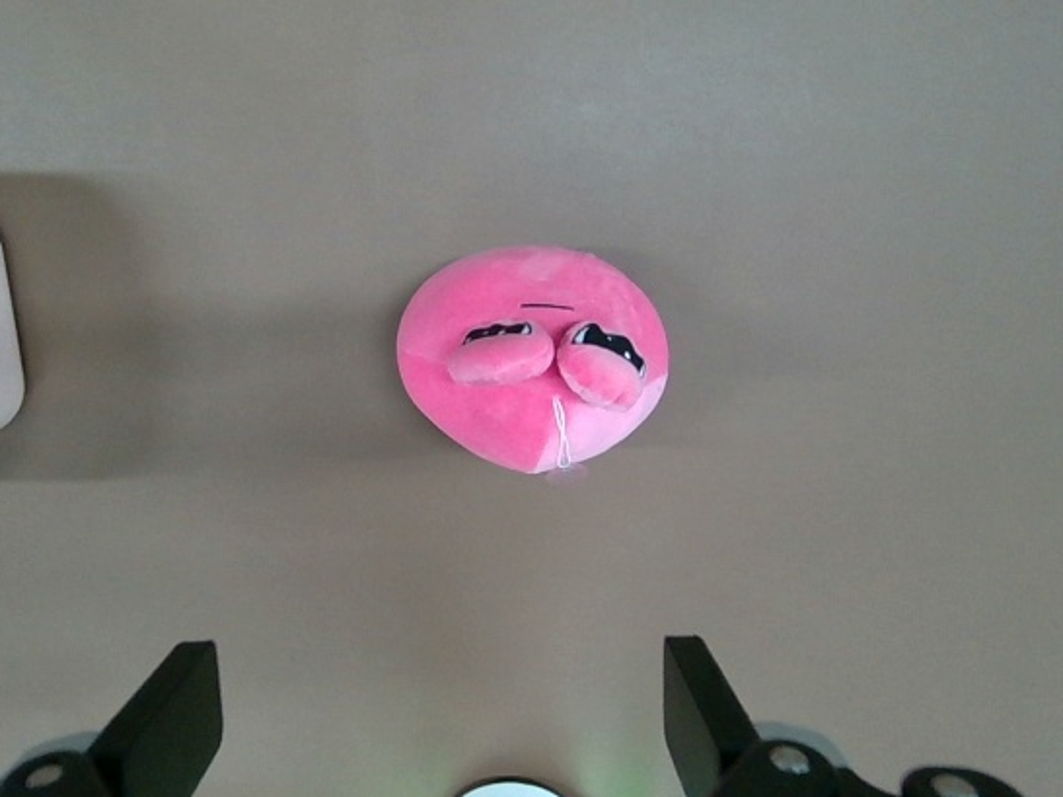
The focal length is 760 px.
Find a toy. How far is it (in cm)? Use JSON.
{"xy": [532, 349], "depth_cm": 42.4}
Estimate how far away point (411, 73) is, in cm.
55.8
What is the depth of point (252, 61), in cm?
56.1
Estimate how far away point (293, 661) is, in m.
0.686
